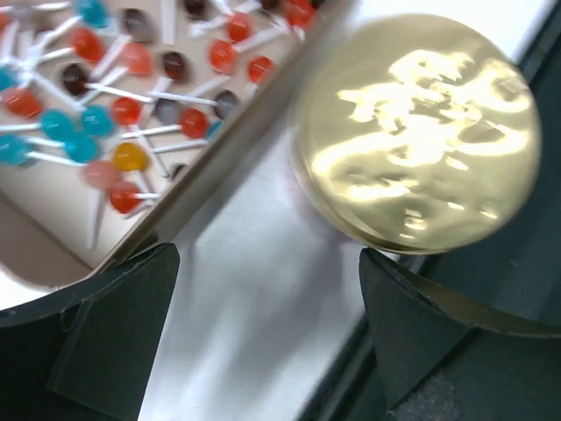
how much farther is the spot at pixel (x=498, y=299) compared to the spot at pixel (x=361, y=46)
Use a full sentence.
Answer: Compared with the spot at pixel (x=361, y=46), the spot at pixel (x=498, y=299) is farther from the lens by 7.3cm.
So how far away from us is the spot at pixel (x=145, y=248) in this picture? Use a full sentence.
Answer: The z-distance from the camera to the spot at pixel (x=145, y=248) is 13.7cm.
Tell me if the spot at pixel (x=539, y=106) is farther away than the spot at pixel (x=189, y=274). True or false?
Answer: true
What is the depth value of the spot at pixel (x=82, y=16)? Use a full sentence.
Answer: From the viewpoint of this photo, the spot at pixel (x=82, y=16) is 17.0cm away.
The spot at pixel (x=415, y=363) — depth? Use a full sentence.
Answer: Measured from the camera, the spot at pixel (x=415, y=363) is 8.6cm away.
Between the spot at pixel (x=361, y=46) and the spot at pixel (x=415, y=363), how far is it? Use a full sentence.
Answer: From the spot at pixel (x=415, y=363) to the spot at pixel (x=361, y=46) it is 9.7cm.
